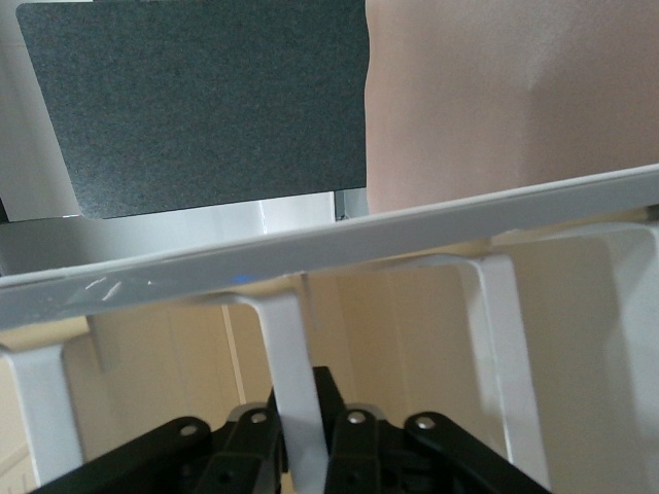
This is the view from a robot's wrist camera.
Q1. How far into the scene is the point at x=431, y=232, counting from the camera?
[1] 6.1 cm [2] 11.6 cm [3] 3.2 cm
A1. [2] 11.6 cm

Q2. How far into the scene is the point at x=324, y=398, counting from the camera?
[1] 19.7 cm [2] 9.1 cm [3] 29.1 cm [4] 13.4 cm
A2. [4] 13.4 cm

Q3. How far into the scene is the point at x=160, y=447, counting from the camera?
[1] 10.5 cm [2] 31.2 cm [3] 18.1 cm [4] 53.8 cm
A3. [1] 10.5 cm

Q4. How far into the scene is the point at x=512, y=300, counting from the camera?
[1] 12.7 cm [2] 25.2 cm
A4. [1] 12.7 cm

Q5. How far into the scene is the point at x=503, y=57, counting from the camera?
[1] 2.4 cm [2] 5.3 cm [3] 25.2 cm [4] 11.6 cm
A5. [3] 25.2 cm

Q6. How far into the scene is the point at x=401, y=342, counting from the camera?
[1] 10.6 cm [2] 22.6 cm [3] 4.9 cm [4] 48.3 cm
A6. [2] 22.6 cm

